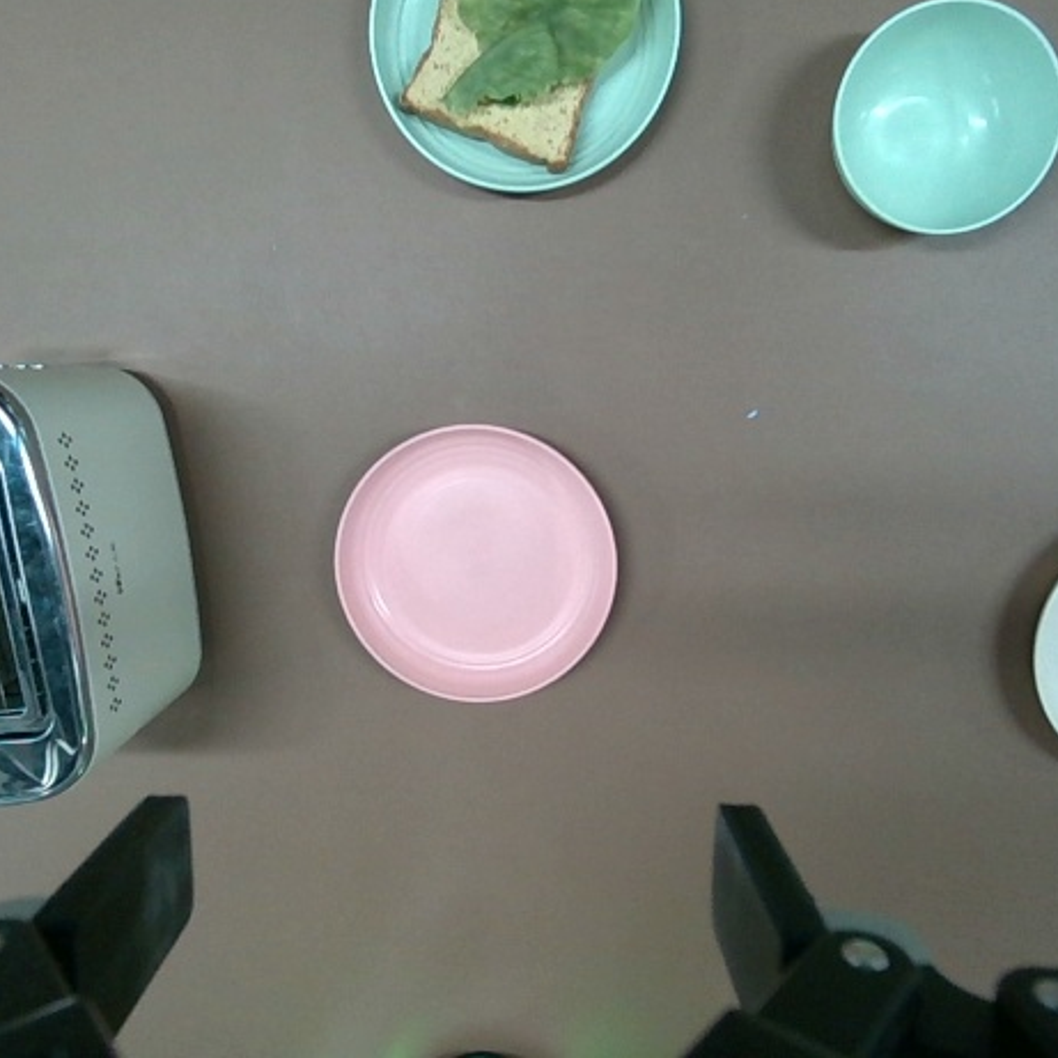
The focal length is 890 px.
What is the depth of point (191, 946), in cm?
71.3
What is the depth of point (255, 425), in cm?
64.1
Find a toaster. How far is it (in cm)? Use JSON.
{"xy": [26, 478], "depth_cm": 47.6}
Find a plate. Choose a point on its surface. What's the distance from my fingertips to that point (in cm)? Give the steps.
Where the fingertips would meet: pixel (453, 853), depth ≈ 16.4 cm
Plate: pixel (473, 547), depth ≈ 64.3 cm
Ahead = object depth - fingertip depth = 64.3 - 16.4 = 47.9 cm
Right of the fingertips ≈ -1.6 cm
Down from the fingertips ≈ -4.0 cm
Straight-line distance = √(ahead² + right² + down²) = √(47.9² + (-1.6)² + (-4.0)²) = 48.1 cm
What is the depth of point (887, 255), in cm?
59.0
